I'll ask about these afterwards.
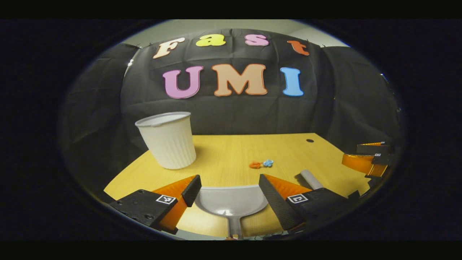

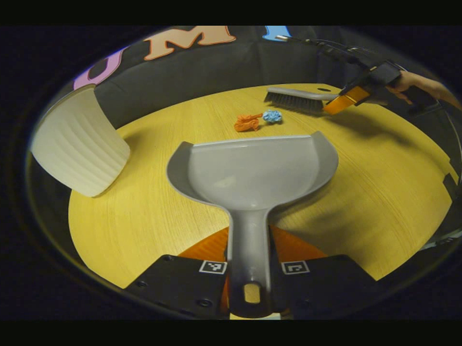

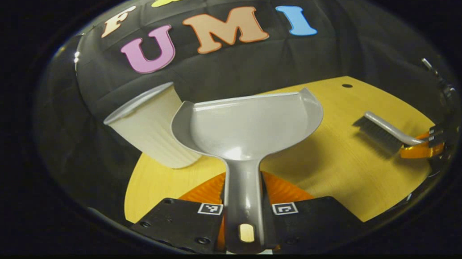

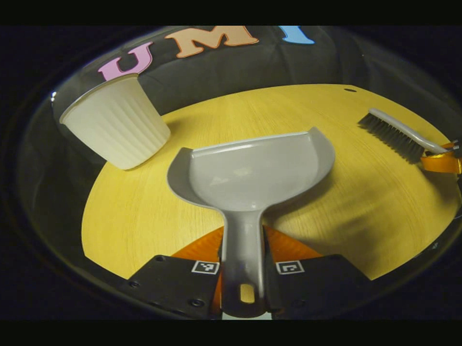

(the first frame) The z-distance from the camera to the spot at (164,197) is 6.9cm.
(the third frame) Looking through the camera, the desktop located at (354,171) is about 19.4cm away.
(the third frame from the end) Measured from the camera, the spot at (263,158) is 20.8cm away.
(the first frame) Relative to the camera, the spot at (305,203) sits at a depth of 5.5cm.
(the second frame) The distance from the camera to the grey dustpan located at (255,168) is 20.0cm.
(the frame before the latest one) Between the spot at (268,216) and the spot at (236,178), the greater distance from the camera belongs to the spot at (236,178).
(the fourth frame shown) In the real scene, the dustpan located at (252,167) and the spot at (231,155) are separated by 4.2cm, point to point.
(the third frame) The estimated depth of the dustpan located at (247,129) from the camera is 18.8cm.
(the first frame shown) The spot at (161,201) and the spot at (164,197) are 0.7cm apart.
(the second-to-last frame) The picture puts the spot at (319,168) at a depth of 24.5cm.
